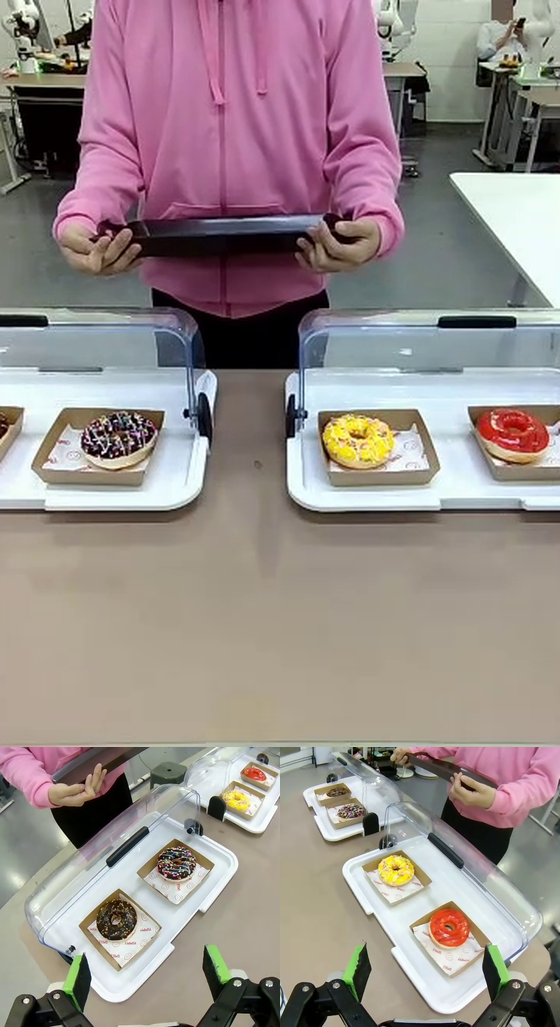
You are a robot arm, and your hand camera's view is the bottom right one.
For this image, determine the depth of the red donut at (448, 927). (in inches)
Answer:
18.4
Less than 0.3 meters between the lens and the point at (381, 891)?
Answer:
nope
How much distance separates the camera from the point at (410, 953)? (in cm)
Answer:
43.4
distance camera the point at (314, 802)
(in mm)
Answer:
757
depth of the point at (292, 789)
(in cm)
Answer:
258.7
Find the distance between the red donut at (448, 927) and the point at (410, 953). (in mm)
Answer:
105
